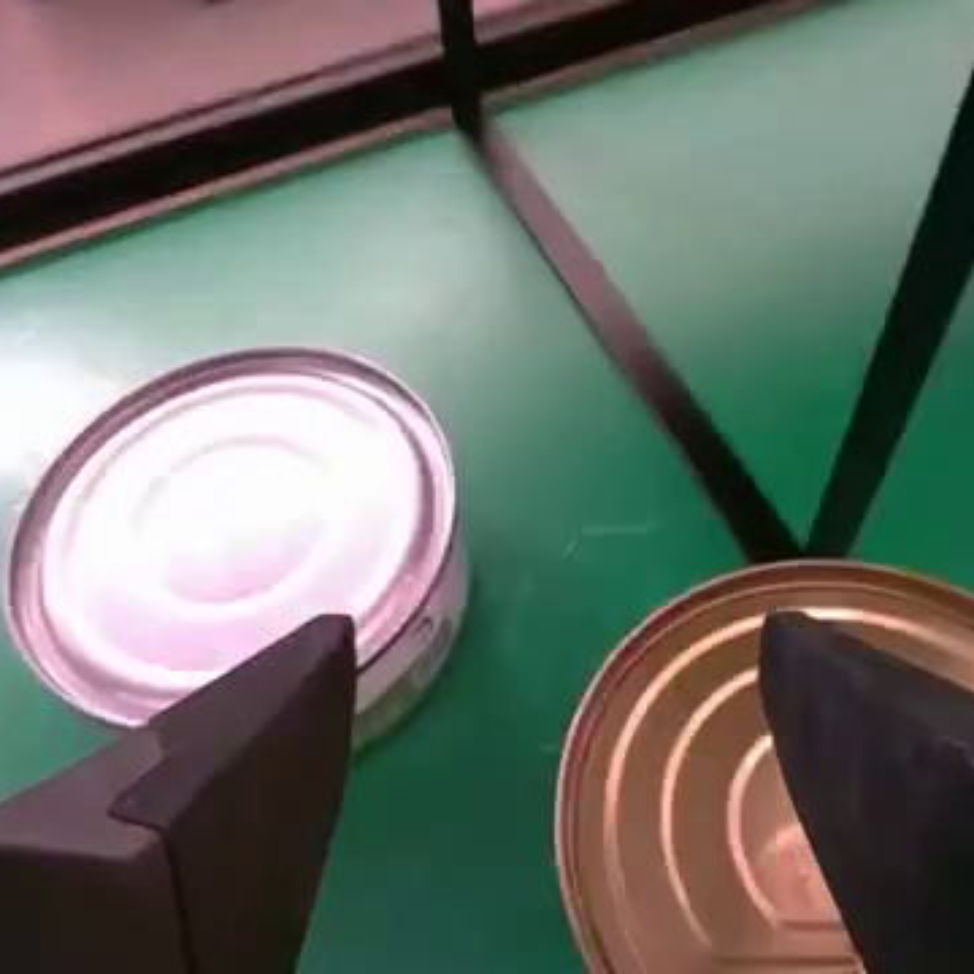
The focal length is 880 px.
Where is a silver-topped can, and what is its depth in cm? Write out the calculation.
Pixel: (236, 528)
Edges: (21, 520), (463, 557)
Size in the image = √((463 - 21)² + (557 - 520)²) = 444 px
Real size ≈ 8.4 cm
Distance = focal length × real size / size in the image = 880 × 8.4 / 444 = 16.6 cm
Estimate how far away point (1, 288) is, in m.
0.266
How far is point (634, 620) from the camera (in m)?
0.181
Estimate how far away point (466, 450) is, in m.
0.211
